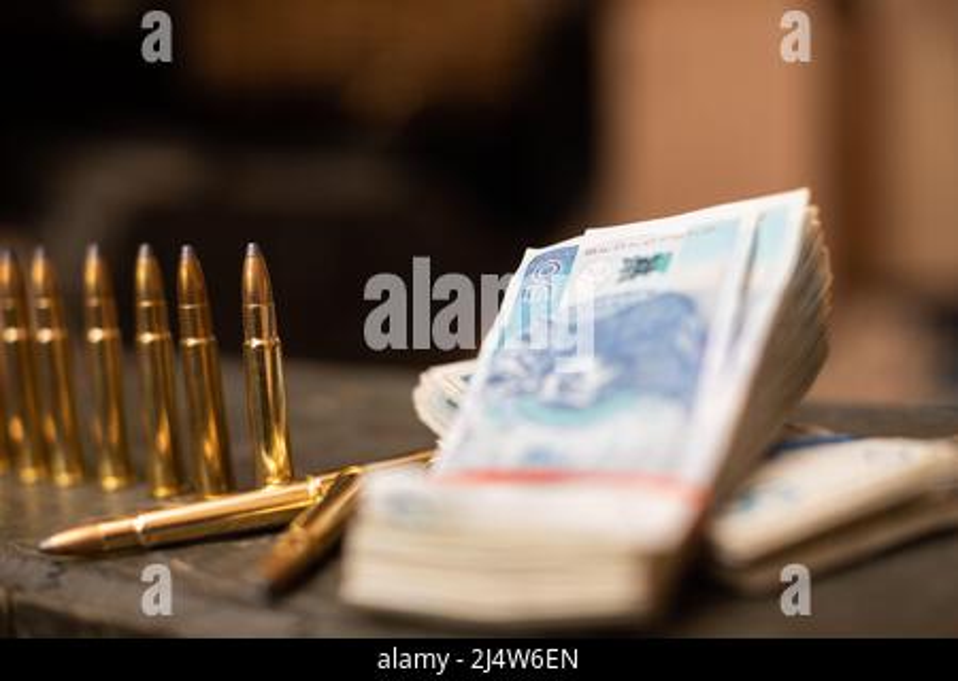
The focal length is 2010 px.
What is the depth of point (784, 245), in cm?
49.5
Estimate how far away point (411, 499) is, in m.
0.45
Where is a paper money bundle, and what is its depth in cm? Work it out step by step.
Pixel: (603, 420)
Edge pixels: (403, 611), (812, 216)
Size in the image = √((812 − 403)² + (611 − 216)²) = 569 px
Actual size ≈ 13.5 cm
Distance = focal length × actual size / size in the image = 2010 × 13.5 / 569 = 47.7 cm
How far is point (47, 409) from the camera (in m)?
0.63
